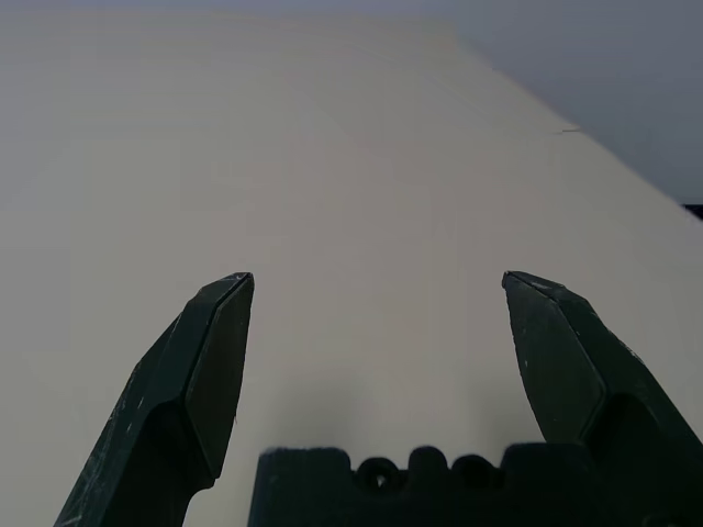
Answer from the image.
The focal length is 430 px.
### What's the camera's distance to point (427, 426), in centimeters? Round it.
17 centimeters

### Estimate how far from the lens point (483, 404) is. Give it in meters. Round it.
0.17 meters

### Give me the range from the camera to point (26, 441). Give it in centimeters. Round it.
16 centimeters

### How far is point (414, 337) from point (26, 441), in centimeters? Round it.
16 centimeters

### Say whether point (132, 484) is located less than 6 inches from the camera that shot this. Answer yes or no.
yes

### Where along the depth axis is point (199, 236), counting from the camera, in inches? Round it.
10 inches

